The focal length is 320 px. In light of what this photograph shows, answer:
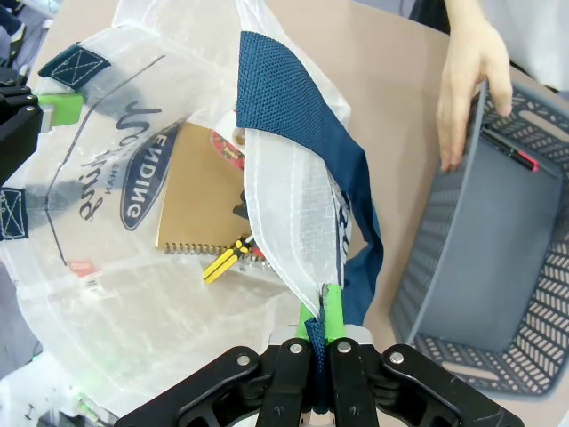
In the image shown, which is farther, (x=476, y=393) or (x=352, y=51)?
(x=352, y=51)

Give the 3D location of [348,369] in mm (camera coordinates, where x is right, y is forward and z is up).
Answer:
(18, 83, -43)

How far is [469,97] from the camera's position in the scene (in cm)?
25.1

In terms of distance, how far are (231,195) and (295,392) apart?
0.959 ft

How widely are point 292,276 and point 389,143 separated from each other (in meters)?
0.305

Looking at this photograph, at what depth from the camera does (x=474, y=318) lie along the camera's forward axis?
373mm

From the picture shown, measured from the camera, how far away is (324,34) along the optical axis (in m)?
0.368

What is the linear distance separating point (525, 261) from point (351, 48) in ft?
1.252

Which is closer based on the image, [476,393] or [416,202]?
[476,393]

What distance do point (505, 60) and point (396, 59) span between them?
16.5 centimetres

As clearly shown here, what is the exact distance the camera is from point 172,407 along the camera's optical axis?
6.7 centimetres

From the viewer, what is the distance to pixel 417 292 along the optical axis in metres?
0.281

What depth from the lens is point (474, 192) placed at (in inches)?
14.29

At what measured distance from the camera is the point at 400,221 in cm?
37.7

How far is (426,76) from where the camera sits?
363mm

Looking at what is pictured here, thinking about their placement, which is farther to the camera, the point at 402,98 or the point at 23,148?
the point at 402,98

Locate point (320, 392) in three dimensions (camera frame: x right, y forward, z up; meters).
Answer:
(0.012, 0.096, -0.058)

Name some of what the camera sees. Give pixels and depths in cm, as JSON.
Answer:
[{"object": "spiral notebook", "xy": [192, 205], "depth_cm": 34.2}]
